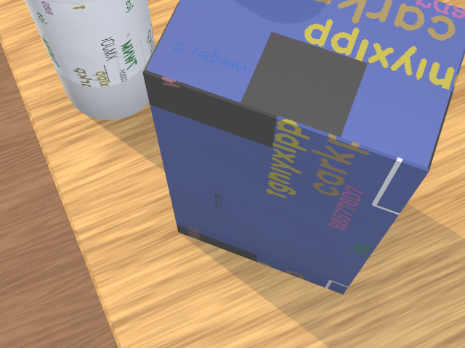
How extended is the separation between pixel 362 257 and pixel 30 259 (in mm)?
1147

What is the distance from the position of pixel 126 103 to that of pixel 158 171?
44 mm

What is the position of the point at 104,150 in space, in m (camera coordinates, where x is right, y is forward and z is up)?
(-0.076, 0.411, 0.014)

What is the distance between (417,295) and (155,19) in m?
0.24

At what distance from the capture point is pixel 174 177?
1.020ft

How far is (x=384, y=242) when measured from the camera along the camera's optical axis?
0.39m

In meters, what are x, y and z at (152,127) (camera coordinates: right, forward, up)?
(-0.049, 0.417, 0.028)

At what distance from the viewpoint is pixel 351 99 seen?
0.23 m

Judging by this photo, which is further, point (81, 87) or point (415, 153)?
point (81, 87)

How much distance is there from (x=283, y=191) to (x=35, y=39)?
0.24 meters

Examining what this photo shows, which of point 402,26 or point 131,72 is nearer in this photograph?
point 402,26

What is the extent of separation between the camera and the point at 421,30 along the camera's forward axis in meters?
0.23

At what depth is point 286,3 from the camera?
0.784ft

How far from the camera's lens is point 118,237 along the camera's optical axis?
15.38 inches

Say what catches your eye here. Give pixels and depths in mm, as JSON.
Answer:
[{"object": "box", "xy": [301, 122], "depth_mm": 221}]

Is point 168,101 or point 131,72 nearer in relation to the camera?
point 168,101

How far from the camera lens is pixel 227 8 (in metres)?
0.24

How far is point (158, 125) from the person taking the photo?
264 millimetres
